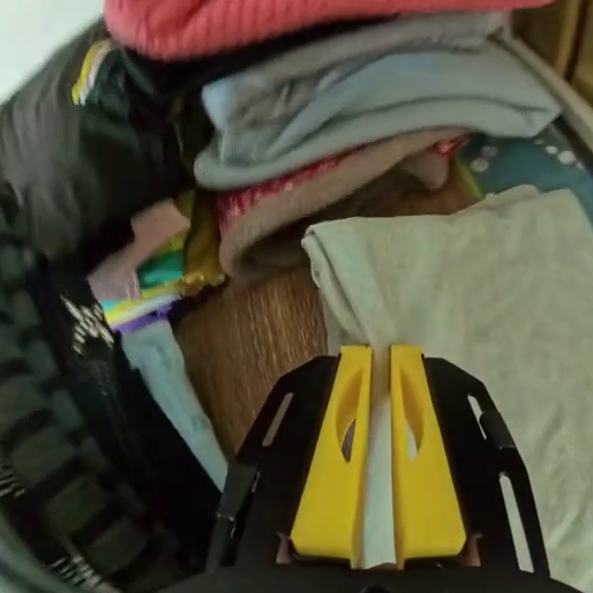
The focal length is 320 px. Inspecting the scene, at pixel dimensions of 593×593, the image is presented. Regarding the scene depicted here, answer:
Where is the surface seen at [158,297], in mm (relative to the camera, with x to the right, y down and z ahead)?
(-123, -2, 282)

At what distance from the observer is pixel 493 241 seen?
0.602ft

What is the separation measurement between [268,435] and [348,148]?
18.2 cm

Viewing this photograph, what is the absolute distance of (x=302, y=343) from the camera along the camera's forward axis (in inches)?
9.63

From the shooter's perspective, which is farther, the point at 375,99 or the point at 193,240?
the point at 193,240

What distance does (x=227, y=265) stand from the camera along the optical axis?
0.781ft

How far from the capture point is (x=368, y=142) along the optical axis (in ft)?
0.65

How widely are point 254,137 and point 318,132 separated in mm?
40

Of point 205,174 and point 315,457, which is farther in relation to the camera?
point 205,174

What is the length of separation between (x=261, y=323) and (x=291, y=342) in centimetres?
3.3

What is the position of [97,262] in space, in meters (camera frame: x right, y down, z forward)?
(-0.150, -0.029, 0.226)

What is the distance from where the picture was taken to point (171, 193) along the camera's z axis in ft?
0.71

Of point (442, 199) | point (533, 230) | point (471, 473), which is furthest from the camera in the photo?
point (442, 199)

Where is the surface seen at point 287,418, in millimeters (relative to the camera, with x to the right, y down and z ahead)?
(-3, 32, 84)

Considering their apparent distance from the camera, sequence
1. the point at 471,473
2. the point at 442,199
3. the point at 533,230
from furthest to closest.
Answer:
the point at 442,199
the point at 533,230
the point at 471,473

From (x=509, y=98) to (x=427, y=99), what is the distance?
0.06m

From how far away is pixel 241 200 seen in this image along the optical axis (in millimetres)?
223

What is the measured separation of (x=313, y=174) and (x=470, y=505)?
20.0cm

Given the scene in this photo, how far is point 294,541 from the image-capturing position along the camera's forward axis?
5.3 centimetres

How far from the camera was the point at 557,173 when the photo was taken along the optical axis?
0.20 meters

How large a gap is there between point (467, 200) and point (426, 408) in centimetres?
20.3

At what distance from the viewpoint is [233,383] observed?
27.1 centimetres
